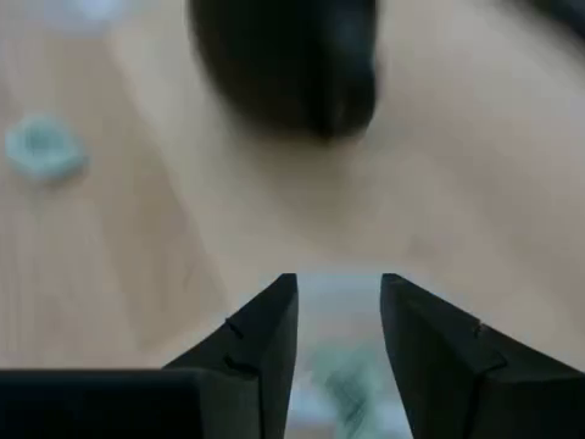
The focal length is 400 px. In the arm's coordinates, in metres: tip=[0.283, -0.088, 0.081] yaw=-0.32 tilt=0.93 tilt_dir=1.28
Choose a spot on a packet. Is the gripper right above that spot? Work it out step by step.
Packet: pixel (341, 381)
Going straight down, the gripper lands at: (329, 364)
Offset right in the picture ≈ 0.006 m
Offset up in the picture ≈ -0.008 m
Picture right, in the arm's axes = (cos(yaw), sin(yaw)) = (cos(-0.32), sin(-0.32)) = (0.949, -0.315)
Picture up, in the arm's axes = (-sin(yaw), cos(yaw)) = (0.315, 0.949)
Move = offset right × picture right + offset up × picture up = 0.006 × (0.949, -0.315) + (-0.008) × (0.315, 0.949) = (0.003, -0.009) m
New position = tip + move = (0.283, -0.088) + (0.003, -0.009) = (0.286, -0.097) m
Length of the move = √(0.003² + (-0.009)²) = 0.009 m
Lined up (within 0.02 m)? 0.009 < 0.02, so yes
